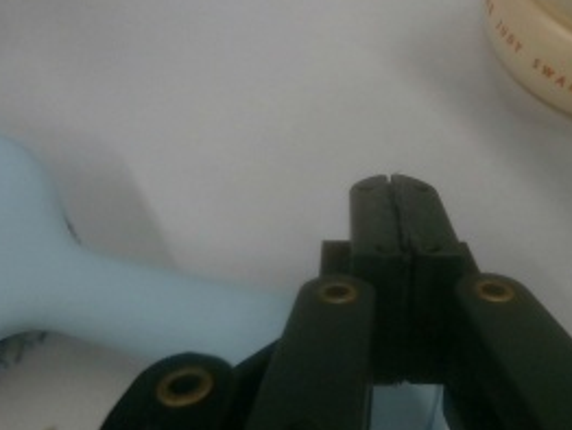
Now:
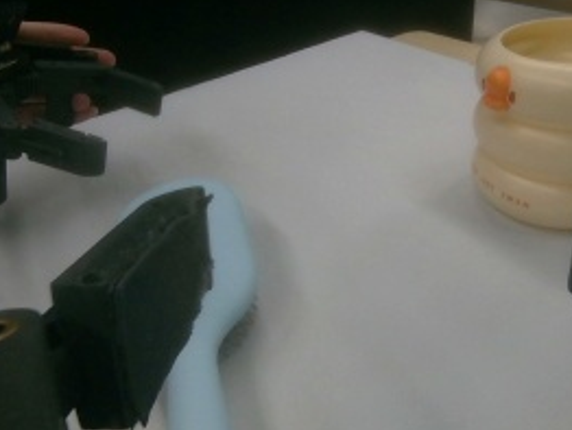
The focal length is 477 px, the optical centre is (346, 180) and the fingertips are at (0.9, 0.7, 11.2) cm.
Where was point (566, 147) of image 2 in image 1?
out of view
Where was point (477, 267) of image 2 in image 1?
[478, 191]
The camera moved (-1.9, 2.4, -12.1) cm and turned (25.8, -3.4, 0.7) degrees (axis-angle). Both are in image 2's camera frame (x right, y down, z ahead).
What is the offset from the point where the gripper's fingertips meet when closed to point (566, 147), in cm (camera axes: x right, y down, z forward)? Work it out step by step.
Same point in image 1: out of view, so can't triangulate
Estimated depth ~ 24.5 cm
Right of the camera = (x - centre x) * depth / focal length = (566 - 346) * 24.5 / 477 = 11.3 cm
Down from the camera = (y - centre y) * depth / focal length = (147 - 180) * 24.5 / 477 = -1.7 cm
Offset = (right, down, depth) - fingertips = (11.3, -1.7, 24.5) - (0.9, 0.7, 11.2) = (10.4, -2.4, 13.3) cm
Would the fingertips close on that exact spot? no
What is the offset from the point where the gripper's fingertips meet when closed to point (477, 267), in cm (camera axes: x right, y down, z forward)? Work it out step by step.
Same point in image 1: (478, 191)
Lens distortion: small
Without the rotation = (478, 191) rotated by (-25.8, 3.4, -0.7) degrees = (530, 425)
Parallax in y = 425 - 267 = 158 px
Pixels from centre = 425 - 180 = 245 px
Depth = (focal length * move down - pixels from centre * move ahead) / parallax = (477 * 2.4 - 245 * (-12.1)) / 158 = (1144.8 - (-2964.5)) / 158 = 4109.3 / 158 = 26.0 cm
Right of the camera = (x - centre x) * depth / focal length = (477 - 346) * 26.0 / 477 = 7.1 cm
Down from the camera = (y - centre y) * depth / focal length = (267 - 180) * 26.0 / 477 = 4.7 cm
Offset = (right, down, depth) - fingertips = (7.1, 4.7, 26.0) - (0.9, 0.7, 11.2) = (6.2, 4.0, 14.8) cm
Would the fingertips close on that exact spot? no
